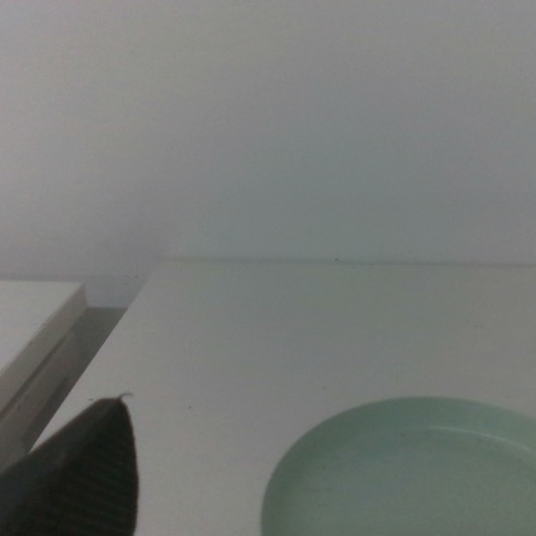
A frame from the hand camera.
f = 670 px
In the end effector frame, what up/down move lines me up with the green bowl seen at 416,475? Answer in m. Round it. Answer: A correction of 0.17 metres down.
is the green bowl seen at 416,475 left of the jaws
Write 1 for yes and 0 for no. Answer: 0
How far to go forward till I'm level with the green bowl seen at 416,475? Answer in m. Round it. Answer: Still 0.21 metres.
